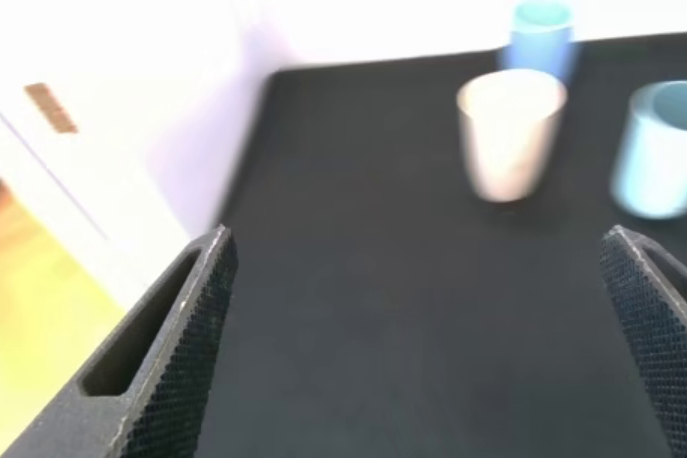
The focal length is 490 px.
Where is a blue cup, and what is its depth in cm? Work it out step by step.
Position in the image: (540, 35)
Endpoints: (511, 31), (572, 42)
Size in pixels = sqrt((572 - 511)^2 + (42 - 31)^2) = 62 px
Actual size ≈ 6.4 cm
Depth = focal length * actual size / size in pixels = 490 * 6.4 / 62 = 50.6 cm
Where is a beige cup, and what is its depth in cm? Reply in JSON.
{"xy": [510, 132], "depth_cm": 40.7}
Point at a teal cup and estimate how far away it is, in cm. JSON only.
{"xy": [675, 147], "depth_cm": 37.3}
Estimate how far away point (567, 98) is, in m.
0.57
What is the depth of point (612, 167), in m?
0.49
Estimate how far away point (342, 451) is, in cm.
35.2
